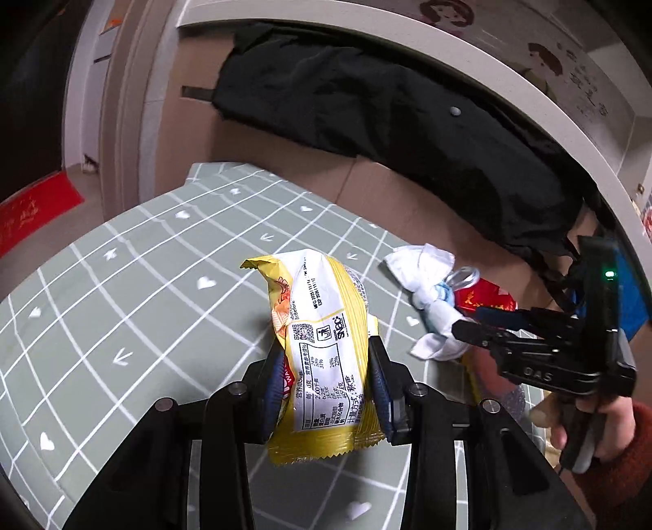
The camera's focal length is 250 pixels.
What depth does the camera see point (226, 111) at? Answer in a sentence. The distance from the camera to point (226, 111) is 31.8 centimeters.
Which is the far one, point (364, 177) or point (475, 383)? Answer in a sentence. Between point (364, 177) and point (475, 383), the greater distance from the camera belongs to point (364, 177).
Need depth of point (357, 226) from the camera. Answer in a sentence. The camera depth at point (357, 226) is 36.3 centimeters.
how far behind point (238, 287), depth-wise, is point (390, 75)? Answer in a sentence. The range offset of point (390, 75) beyond point (238, 287) is 4.5 centimeters.
i need the depth for point (402, 148)
Answer in a sentence. Point (402, 148) has a depth from the camera of 31.0 centimeters.
Let me check the distance from point (402, 148) to point (357, 226). Answer in a sentence. The Euclidean distance from point (402, 148) to point (357, 226) measures 13.6 centimeters.
